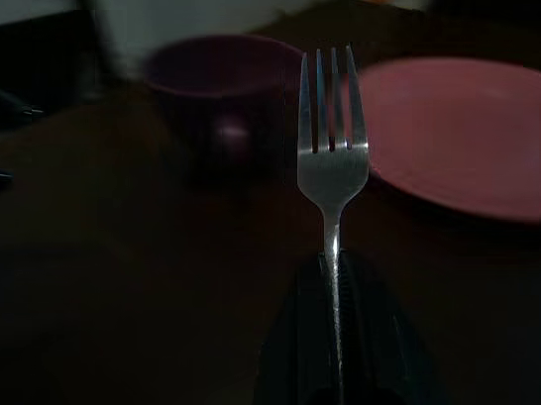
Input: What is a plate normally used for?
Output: Serving food
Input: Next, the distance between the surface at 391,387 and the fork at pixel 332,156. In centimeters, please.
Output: 7.2 centimeters
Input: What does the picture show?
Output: A dim view of a metal fork upright in front of a dark purple cup or bowl and a pink plate on a dark surface.
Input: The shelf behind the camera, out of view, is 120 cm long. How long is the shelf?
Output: 120 cm
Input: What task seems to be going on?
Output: Holding or moving tableware
